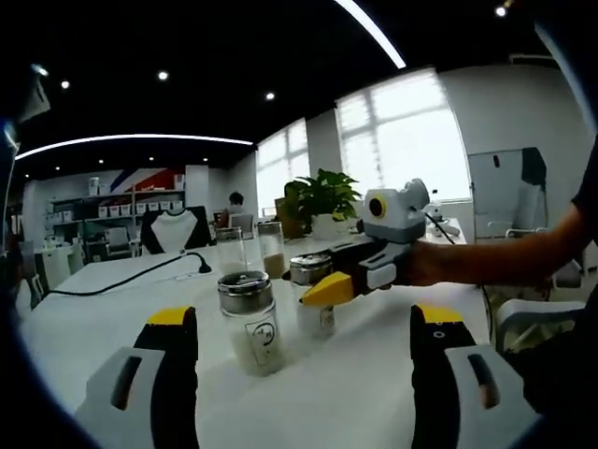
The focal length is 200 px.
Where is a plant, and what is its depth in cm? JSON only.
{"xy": [329, 194], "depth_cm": 94.3}
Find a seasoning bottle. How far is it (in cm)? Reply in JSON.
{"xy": [248, 304], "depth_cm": 12.6}
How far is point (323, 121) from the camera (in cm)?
286.1
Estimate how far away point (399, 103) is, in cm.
201.8
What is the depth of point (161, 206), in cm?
371.1
